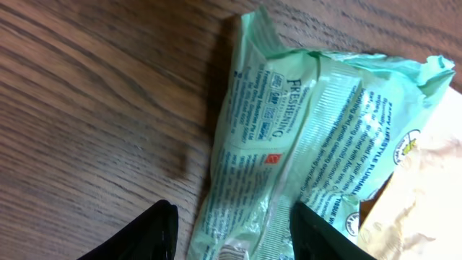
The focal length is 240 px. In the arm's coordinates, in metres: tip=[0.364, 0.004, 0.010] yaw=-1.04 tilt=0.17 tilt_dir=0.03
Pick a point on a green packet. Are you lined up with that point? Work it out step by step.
Green packet: at (326, 110)
Where the gripper would land: (229, 211)
Error right in the picture ~ 0.034 m
Error up in the picture ~ 0.043 m
Picture right, in the arm's axes = (cos(yaw), sin(yaw)) = (cos(-1.04), sin(-1.04)) = (0.506, -0.862)
Picture up, in the arm's axes = (-sin(yaw), cos(yaw)) = (0.862, 0.506)
Move = error right * picture right + error up * picture up = 0.034 * (0.506, -0.862) + 0.043 * (0.862, 0.506) = (0.054, -0.008) m
Goal = tip + move = (0.364, 0.004) + (0.054, -0.008) = (0.418, -0.004) m
Distance to move = sqrt(0.054**2 + (-0.008)**2) = 0.055 m
Lined up (within 0.02 m)? 0.055 >= 0.02, so no
